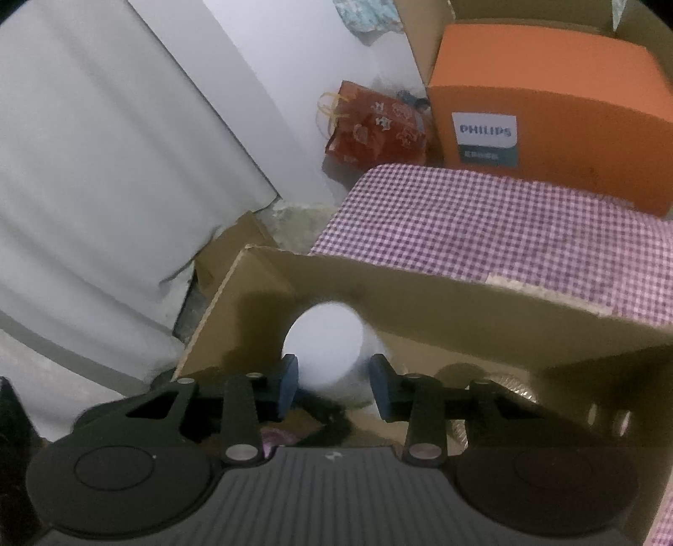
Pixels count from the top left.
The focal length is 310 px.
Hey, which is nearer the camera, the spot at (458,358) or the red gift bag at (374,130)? the spot at (458,358)
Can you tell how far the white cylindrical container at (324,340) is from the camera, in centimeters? 15.5 cm
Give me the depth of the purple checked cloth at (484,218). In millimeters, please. 283 mm
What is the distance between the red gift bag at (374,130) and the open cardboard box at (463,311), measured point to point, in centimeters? 75.0 cm
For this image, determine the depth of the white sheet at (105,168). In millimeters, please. 711 mm
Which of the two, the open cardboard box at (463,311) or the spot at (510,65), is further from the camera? the spot at (510,65)
